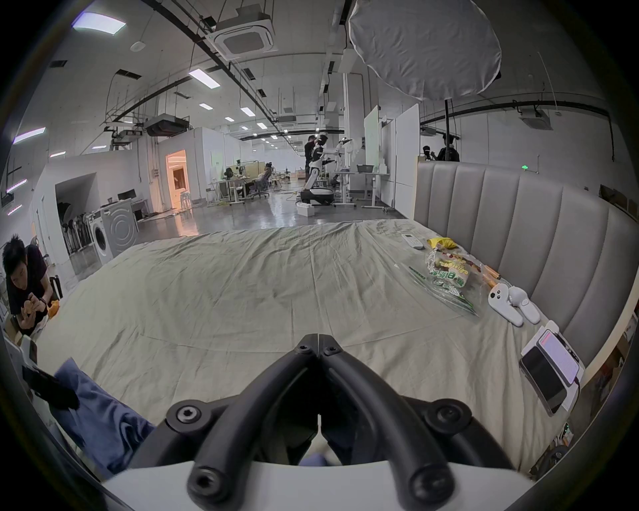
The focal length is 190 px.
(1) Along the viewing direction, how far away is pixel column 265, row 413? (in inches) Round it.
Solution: 2 inches
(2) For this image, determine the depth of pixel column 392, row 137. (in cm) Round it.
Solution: 292 centimetres
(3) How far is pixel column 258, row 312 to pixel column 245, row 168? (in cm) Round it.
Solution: 689 centimetres
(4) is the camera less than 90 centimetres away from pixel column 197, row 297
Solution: Yes
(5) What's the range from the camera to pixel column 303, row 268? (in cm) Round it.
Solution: 58 centimetres
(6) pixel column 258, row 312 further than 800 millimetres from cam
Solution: No
